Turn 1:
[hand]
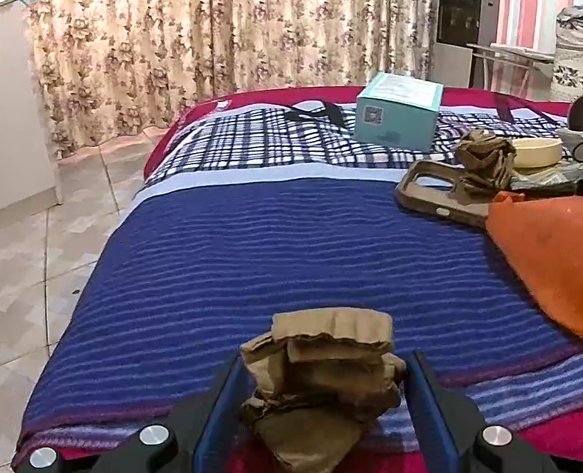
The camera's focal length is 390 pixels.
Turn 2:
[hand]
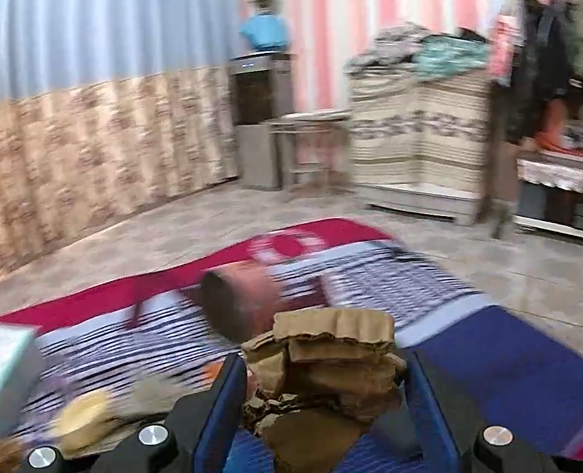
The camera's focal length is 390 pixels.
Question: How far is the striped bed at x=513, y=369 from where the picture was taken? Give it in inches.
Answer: 11.3 in

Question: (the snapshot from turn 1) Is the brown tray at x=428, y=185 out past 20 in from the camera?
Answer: no

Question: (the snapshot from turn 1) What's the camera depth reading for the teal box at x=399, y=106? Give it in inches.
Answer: 12.2 in

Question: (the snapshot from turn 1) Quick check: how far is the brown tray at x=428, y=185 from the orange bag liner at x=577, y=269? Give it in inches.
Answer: 5.8 in

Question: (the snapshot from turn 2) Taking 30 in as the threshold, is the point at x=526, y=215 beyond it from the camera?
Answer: yes

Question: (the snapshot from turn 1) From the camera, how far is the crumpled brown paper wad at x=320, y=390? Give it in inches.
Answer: 4.1 in

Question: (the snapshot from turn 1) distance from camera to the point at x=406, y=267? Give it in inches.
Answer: 7.6 in

